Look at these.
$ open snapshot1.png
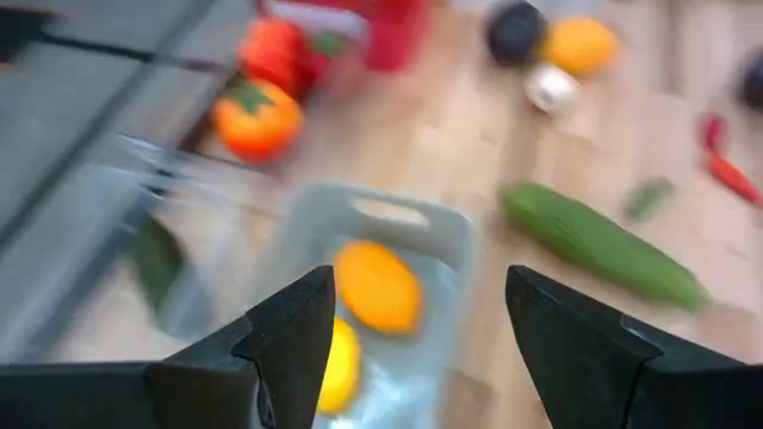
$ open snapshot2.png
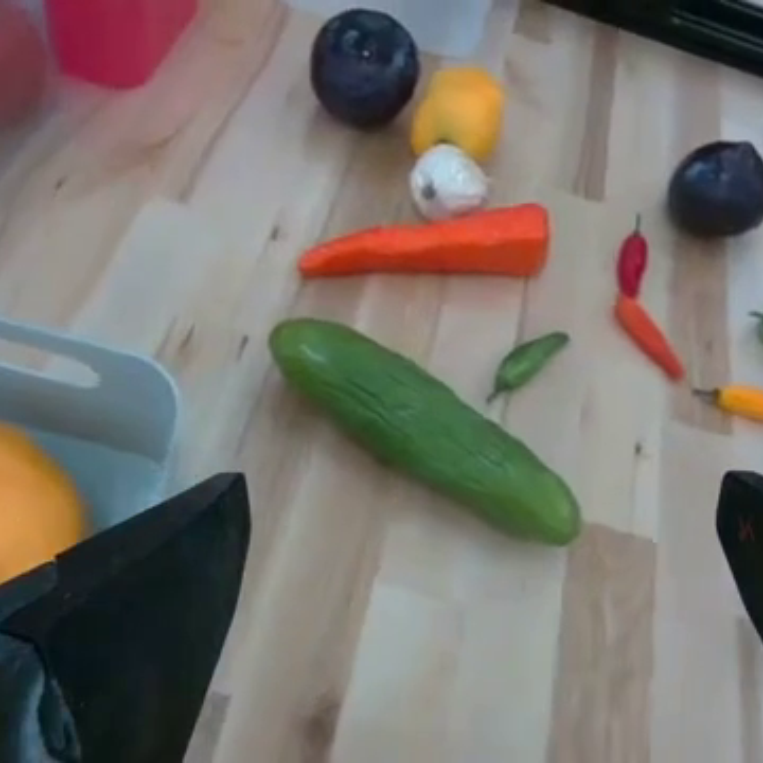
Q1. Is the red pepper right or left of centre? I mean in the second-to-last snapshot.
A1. right

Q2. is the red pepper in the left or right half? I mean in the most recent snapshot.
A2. right

